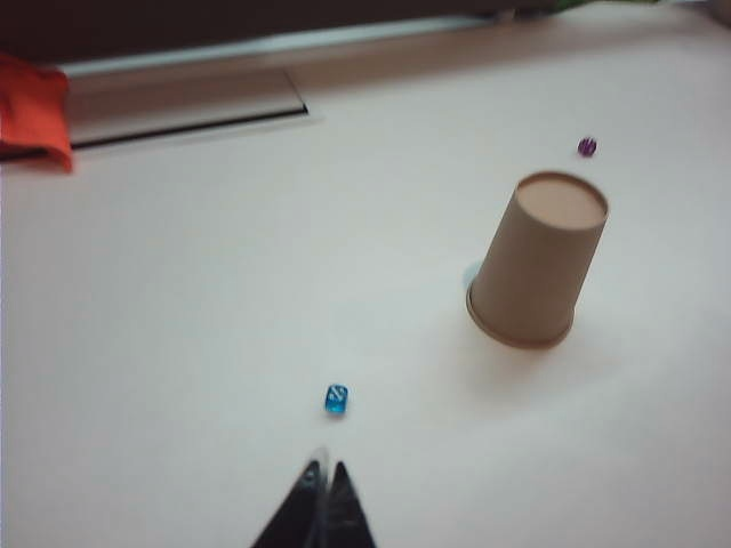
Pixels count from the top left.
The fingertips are 177 mm off the table.
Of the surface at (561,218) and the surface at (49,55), the surface at (561,218) is higher.
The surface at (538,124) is 0 mm above the table.
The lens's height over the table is 273 mm.
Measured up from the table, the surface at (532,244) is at 79 mm.
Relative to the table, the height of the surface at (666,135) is 0 mm.
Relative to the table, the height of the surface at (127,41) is 35 mm.
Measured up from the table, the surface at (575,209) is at 93 mm.
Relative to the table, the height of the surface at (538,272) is 63 mm.
